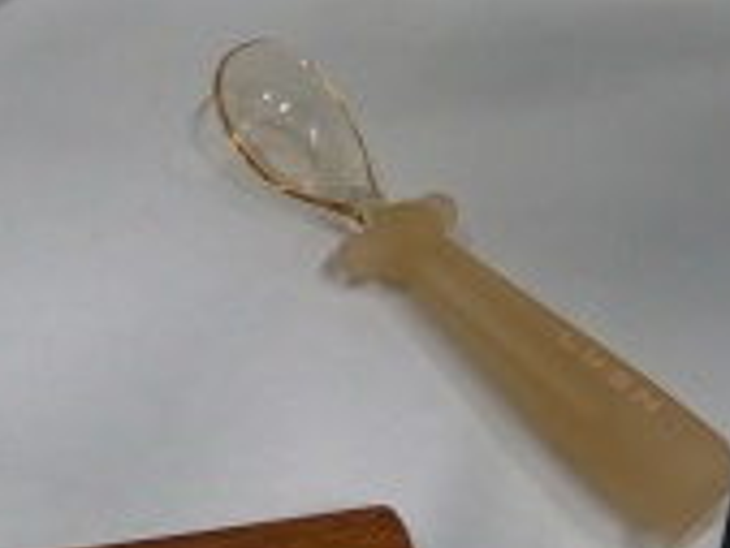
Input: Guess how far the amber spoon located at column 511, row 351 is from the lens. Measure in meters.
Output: 0.169
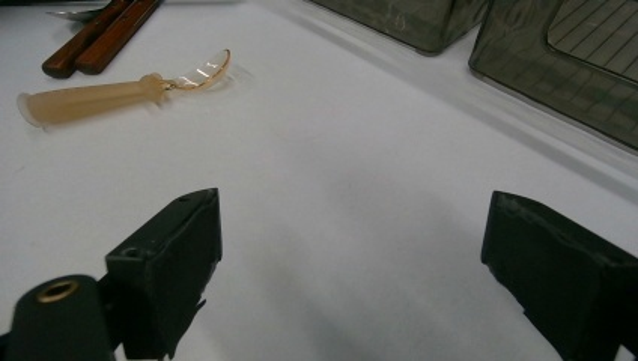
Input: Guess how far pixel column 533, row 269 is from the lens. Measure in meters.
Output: 0.074
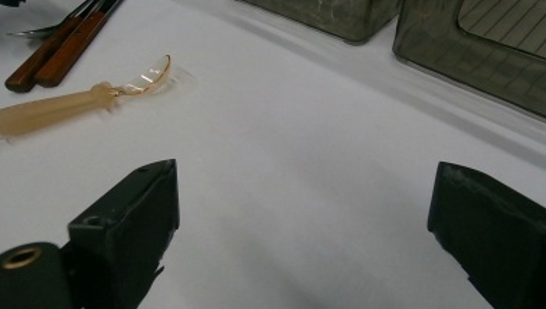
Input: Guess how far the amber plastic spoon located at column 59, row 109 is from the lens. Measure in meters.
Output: 0.211
